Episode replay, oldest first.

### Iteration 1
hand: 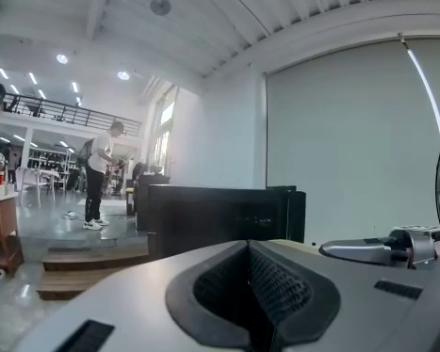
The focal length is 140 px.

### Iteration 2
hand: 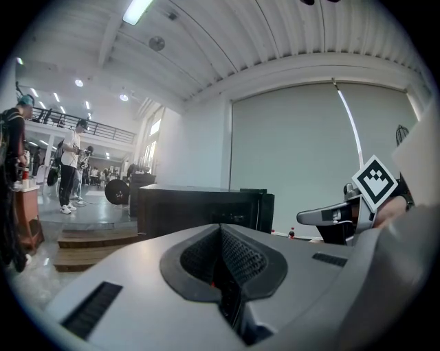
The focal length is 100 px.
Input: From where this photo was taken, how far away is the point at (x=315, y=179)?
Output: 101.4 centimetres
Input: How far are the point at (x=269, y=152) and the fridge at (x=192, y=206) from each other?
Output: 139.6 centimetres
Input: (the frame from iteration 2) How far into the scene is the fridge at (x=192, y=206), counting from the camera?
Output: 29.6 centimetres
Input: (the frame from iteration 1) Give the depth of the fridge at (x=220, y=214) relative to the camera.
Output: 39.6 centimetres
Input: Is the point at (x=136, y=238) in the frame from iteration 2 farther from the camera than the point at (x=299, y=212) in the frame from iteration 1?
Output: Yes
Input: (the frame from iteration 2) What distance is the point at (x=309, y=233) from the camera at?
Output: 95.4 centimetres
